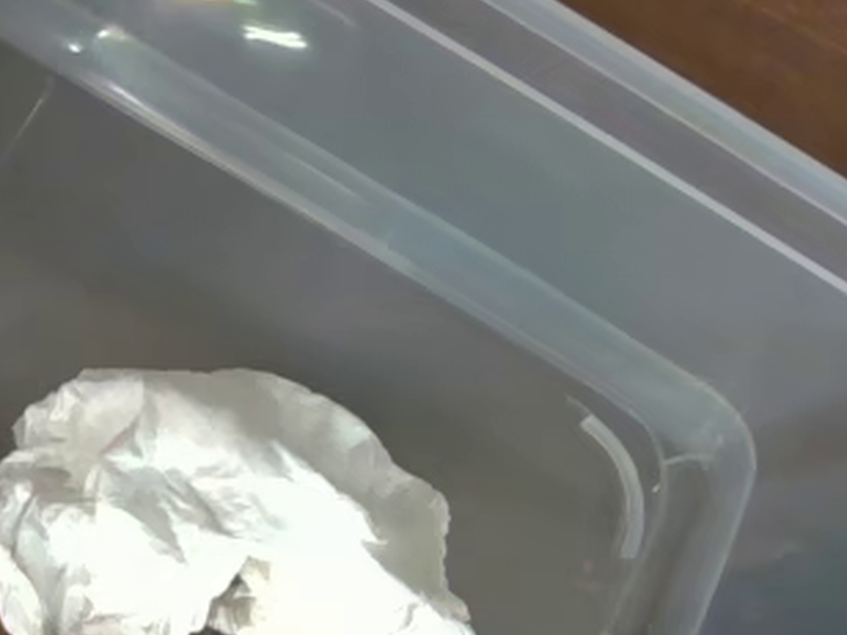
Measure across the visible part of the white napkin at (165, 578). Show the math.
Real size ~ 9.8 cm
Edges: (3, 621), (444, 505)
Size in the image = sqrt((444 - 3)**2 + (621 - 505)**2) = 456 px
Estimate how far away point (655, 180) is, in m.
0.168
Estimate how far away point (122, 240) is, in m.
0.238
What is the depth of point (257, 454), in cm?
17.2
